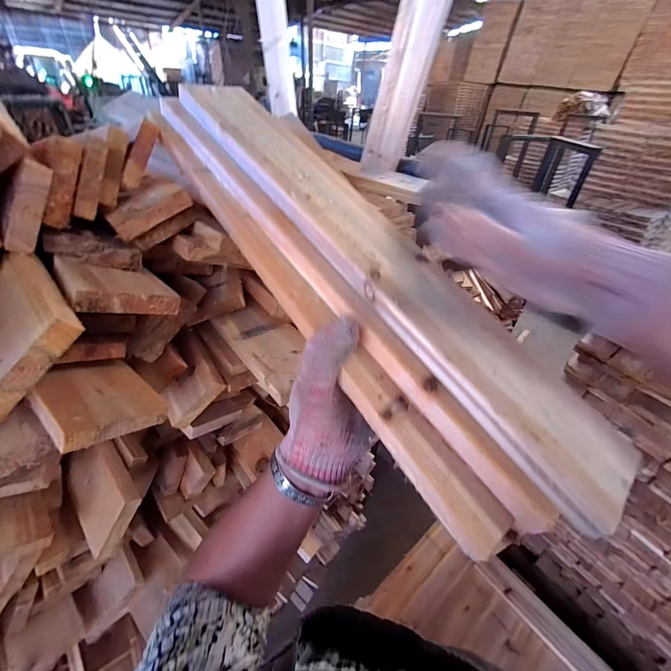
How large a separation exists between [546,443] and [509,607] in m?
1.023

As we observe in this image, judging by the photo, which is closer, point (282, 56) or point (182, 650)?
point (182, 650)

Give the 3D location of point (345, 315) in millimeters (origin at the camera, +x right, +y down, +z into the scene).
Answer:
(7, -14, 232)

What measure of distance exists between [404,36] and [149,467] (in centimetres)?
71.0

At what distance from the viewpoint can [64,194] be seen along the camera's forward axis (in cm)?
26.7

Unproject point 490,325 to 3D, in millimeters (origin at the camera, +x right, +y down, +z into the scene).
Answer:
(116, -8, 236)

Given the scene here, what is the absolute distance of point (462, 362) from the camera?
0.203 meters

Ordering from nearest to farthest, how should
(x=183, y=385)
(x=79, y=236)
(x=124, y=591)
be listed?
(x=79, y=236)
(x=183, y=385)
(x=124, y=591)

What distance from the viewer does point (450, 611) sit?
0.851 metres

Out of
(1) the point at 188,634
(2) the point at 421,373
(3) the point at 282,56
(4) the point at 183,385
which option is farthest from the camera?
(3) the point at 282,56

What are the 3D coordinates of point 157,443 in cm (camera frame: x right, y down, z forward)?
(-23.6, 14.3, 42.0)

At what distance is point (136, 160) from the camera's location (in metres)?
0.319

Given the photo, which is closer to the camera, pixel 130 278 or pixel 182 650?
pixel 182 650

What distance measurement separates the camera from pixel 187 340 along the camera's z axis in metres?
0.392

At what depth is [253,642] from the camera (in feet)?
0.843

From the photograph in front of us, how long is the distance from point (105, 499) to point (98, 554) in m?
0.050

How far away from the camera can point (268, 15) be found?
0.650m

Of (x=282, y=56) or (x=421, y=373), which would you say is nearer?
(x=421, y=373)

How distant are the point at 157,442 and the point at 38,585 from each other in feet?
0.613

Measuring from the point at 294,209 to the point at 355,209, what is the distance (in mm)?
54

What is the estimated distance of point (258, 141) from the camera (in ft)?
0.981

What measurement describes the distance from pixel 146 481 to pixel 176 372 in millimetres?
209

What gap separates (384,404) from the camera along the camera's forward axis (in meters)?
0.212
